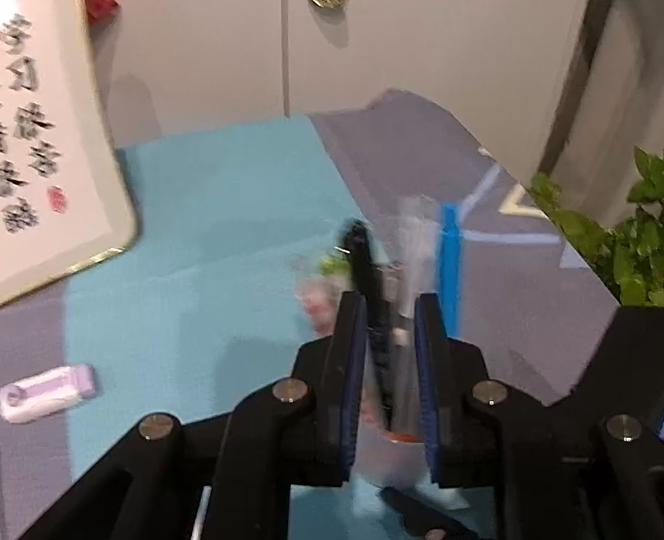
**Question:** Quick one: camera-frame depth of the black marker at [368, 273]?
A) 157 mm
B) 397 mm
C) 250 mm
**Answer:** A

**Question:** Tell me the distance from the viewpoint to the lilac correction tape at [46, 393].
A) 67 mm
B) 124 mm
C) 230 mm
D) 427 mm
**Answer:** C

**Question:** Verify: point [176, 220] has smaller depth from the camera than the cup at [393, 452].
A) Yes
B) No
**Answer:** B

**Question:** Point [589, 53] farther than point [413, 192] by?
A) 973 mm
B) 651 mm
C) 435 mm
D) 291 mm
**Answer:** D

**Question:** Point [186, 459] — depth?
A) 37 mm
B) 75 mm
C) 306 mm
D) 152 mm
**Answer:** B

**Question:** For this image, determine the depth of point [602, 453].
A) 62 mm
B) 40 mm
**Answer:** A

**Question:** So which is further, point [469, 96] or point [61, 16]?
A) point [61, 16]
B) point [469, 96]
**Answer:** B

